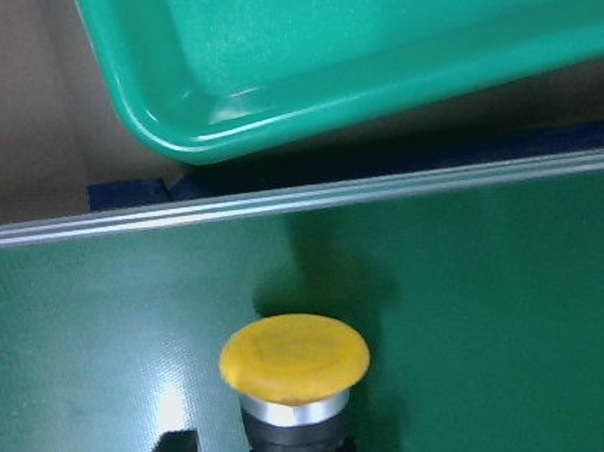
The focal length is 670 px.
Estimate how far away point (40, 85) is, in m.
0.247
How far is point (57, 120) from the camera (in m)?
0.249
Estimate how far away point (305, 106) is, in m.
0.222
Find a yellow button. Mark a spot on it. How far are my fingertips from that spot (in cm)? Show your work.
Where the fingertips would meet: at (396, 441), depth ≈ 16.0 cm
Yellow button: at (292, 359), depth ≈ 17.2 cm
Forward = object depth − fingertip depth = 17.2 − 16.0 = 1.2 cm
Right of the fingertips ≈ -2.6 cm
Down from the fingertips ≈ -1.7 cm
Distance = √(forward² + right² + down²) = √(1.2² + (-2.6)² + (-1.7)²) = 3.3 cm
